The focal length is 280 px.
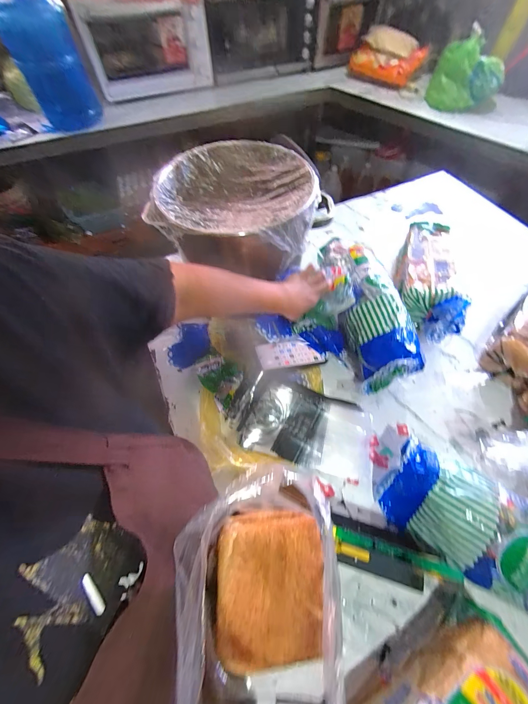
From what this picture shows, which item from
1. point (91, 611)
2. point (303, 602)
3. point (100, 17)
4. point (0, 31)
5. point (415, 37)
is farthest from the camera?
point (415, 37)

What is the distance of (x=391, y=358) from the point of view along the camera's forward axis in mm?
525

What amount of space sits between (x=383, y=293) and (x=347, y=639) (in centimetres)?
59.9

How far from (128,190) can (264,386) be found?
186.1cm

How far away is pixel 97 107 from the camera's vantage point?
141.8cm

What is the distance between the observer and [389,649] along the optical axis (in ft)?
1.359

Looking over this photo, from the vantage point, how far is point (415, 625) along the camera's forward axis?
42.8 cm

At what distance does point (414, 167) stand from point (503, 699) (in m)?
2.315

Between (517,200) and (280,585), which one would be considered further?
(517,200)

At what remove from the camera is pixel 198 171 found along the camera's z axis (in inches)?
23.60

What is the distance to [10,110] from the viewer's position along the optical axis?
4.708 feet

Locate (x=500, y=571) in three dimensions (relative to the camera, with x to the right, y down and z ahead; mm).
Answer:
(324, 300, 386)

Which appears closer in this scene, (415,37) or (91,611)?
(91,611)

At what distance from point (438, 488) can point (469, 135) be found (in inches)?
72.36

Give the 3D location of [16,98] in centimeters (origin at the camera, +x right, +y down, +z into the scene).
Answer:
(-124.6, -127.5, 141.6)

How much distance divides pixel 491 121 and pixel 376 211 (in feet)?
3.055

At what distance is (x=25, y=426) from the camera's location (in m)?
0.182

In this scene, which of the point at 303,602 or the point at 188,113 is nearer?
the point at 303,602

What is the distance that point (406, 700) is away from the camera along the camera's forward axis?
13.07 inches

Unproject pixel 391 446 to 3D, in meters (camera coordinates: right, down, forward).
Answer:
(0.259, 0.191, 0.572)

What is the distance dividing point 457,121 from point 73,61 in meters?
1.843

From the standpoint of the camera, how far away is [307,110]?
68.73 inches

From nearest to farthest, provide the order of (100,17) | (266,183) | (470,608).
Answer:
1. (470,608)
2. (266,183)
3. (100,17)
